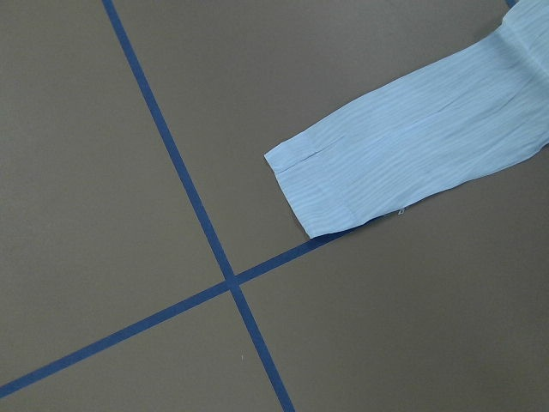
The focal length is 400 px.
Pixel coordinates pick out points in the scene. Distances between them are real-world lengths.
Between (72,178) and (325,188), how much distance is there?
25.7 cm

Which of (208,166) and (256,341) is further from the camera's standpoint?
(208,166)

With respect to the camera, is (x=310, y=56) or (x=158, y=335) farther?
(x=310, y=56)

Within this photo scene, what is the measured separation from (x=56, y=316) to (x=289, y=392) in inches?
9.32

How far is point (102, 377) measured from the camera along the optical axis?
378mm

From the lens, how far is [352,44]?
1.400 feet

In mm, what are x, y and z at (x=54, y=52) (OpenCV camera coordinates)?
(-237, -167, 428)

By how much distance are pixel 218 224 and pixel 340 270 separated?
0.129 meters

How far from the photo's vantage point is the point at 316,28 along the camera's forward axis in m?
0.430

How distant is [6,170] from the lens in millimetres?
408

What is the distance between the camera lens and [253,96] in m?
0.419

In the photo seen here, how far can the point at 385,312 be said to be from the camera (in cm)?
38.6

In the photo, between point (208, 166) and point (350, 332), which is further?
point (208, 166)

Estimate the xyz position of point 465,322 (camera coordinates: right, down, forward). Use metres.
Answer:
(0.184, 0.110, 0.384)

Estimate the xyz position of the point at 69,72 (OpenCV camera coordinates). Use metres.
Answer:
(-0.219, -0.145, 0.424)

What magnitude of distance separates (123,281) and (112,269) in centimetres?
1.6

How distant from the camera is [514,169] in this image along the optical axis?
0.406m

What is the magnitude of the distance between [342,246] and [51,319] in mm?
292

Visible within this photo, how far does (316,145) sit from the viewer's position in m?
0.410

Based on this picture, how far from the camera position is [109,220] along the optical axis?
400 millimetres
